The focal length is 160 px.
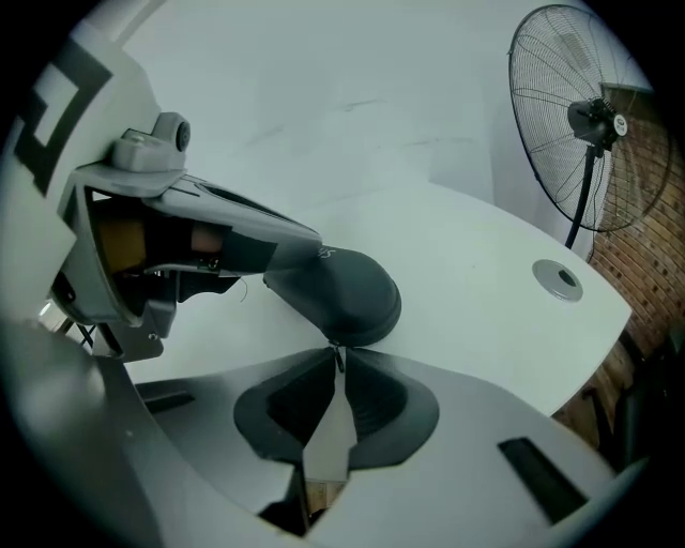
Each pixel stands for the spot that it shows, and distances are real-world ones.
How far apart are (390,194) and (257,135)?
1.494 ft

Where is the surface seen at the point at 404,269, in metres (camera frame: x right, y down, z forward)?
(0.071, -0.002, 0.182)

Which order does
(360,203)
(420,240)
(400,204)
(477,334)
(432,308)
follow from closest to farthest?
(477,334), (432,308), (420,240), (400,204), (360,203)

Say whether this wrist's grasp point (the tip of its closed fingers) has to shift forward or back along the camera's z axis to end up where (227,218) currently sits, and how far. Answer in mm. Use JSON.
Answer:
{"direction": "back", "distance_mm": 51}

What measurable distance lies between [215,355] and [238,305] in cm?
7.9

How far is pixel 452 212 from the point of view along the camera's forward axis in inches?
10.26

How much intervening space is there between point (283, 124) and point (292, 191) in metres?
0.215

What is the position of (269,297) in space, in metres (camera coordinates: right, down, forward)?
(-0.102, 0.036, 0.208)

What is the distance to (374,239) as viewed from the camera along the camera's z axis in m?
0.255

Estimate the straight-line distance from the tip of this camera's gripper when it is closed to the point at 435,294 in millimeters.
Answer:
105

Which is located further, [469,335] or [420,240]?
[420,240]

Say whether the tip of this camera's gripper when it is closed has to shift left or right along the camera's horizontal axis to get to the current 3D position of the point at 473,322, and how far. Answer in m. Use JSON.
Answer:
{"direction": "right", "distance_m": 0.113}

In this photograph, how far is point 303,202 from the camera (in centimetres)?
51.8

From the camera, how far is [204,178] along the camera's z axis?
434mm

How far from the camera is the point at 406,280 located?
0.546 feet

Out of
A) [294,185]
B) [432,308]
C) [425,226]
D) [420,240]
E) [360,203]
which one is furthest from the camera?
[294,185]

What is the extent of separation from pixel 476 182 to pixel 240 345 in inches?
31.49

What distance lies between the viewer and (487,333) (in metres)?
0.096

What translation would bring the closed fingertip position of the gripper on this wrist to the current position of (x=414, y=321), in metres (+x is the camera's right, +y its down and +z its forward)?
(0.068, -0.010, 0.021)

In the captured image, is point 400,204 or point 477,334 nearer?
point 477,334

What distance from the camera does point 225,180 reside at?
1.483 ft

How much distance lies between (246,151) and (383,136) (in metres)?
0.437

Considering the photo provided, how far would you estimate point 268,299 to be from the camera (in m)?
0.206

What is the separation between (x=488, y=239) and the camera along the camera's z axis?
0.176 meters

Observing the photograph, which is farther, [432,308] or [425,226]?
[425,226]

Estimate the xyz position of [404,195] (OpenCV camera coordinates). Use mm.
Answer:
(165, -205, 399)

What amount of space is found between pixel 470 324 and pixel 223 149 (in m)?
0.735
